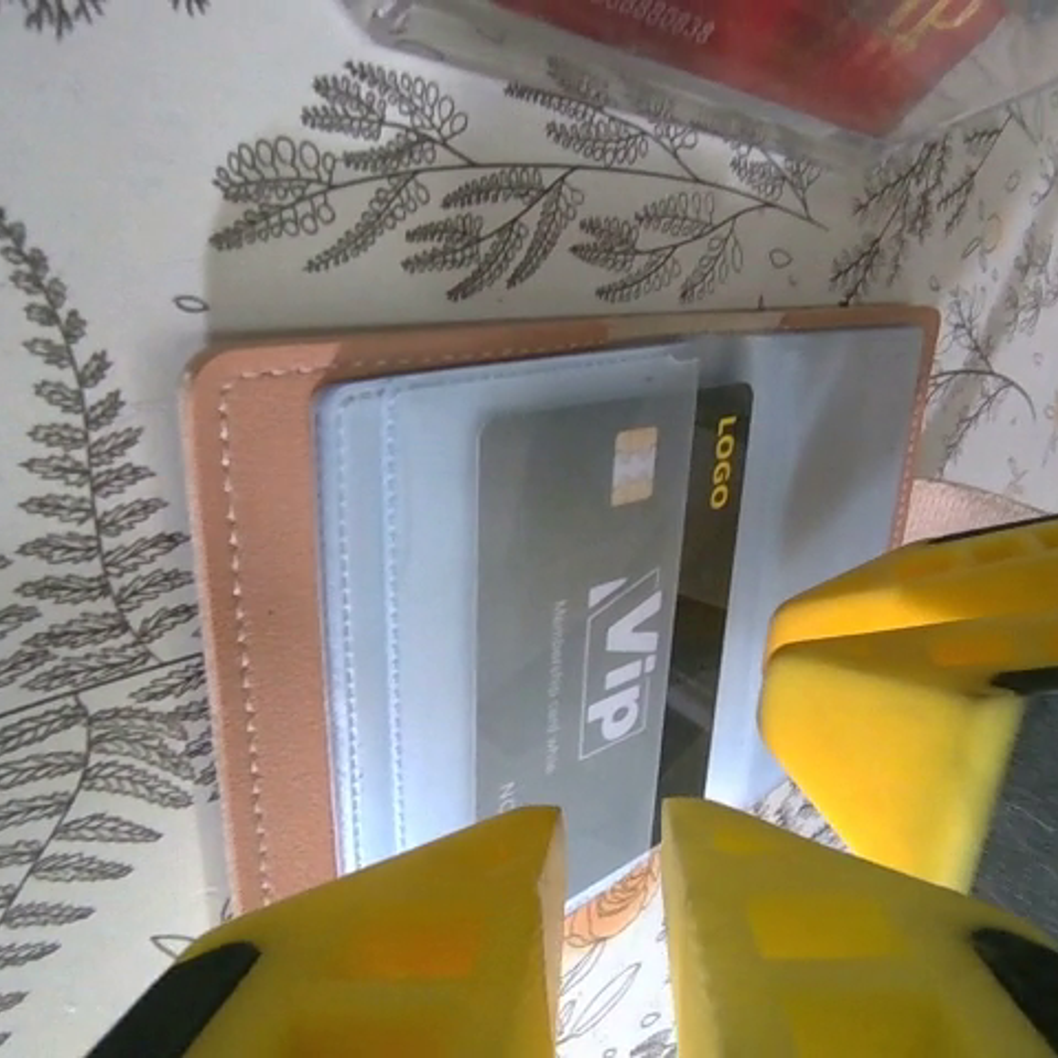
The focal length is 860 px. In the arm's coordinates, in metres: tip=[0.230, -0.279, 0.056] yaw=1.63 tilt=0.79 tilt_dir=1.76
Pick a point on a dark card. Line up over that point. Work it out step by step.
Dark card: pixel (591, 596)
Spot straight below the gripper: (448, 733)
Error right in the picture ≈ 0.026 m
Error up in the picture ≈ 0.011 m
Picture right, in the arm's axes = (cos(yaw), sin(yaw)) = (cos(1.63), sin(1.63)) = (-0.059, 0.998)
Picture up, in the arm's axes = (-sin(yaw), cos(yaw)) = (-0.998, -0.059)
Move = error right * picture right + error up * picture up = 0.026 * (-0.059, 0.998) + 0.011 * (-0.998, -0.059) = (-0.013, 0.025) m
Target = tip + move = (0.230, -0.279) + (-0.013, 0.025) = (0.217, -0.254) m
Length of the move = sqrt((-0.013)^2 + 0.025^2) = 0.028 m
Lined up before the move (within 0.02 m)? 0.028 >= 0.02, so no
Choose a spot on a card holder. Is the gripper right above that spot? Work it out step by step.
Card holder: pixel (239, 616)
Spot straight below the gripper: (448, 733)
Error right in the picture ≈ -0.022 m
Error up in the picture ≈ 0.023 m
Picture right, in the arm's axes = (cos(yaw), sin(yaw)) = (cos(1.63), sin(1.63)) = (-0.059, 0.998)
Picture up, in the arm's axes = (-sin(yaw), cos(yaw)) = (-0.998, -0.059)
Move = error right * picture right + error up * picture up = -0.022 * (-0.059, 0.998) + 0.023 * (-0.998, -0.059) = (-0.022, -0.023) m
Target = tip + move = (0.230, -0.279) + (-0.022, -0.023) = (0.208, -0.302) m
Length of the move = sqrt((-0.022)^2 + (-0.023)^2) = 0.032 m
Lined up (within 0.02 m)? 0.032 >= 0.02, so no
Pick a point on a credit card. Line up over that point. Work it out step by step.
Credit card: pixel (569, 640)
Spot straight below the gripper: (448, 733)
Error right in the picture ≈ 0.021 m
Error up in the picture ≈ 0.006 m
Picture right, in the arm's axes = (cos(yaw), sin(yaw)) = (cos(1.63), sin(1.63)) = (-0.059, 0.998)
Picture up, in the arm's axes = (-sin(yaw), cos(yaw)) = (-0.998, -0.059)
Move = error right * picture right + error up * picture up = 0.021 * (-0.059, 0.998) + 0.006 * (-0.998, -0.059) = (-0.007, 0.021) m
Target = tip + move = (0.230, -0.279) + (-0.007, 0.021) = (0.223, -0.258) m
Length of the move = sqrt((-0.007)^2 + 0.021^2) = 0.022 m
Lined up before the move (within 0.02 m)? 0.022 >= 0.02, so no
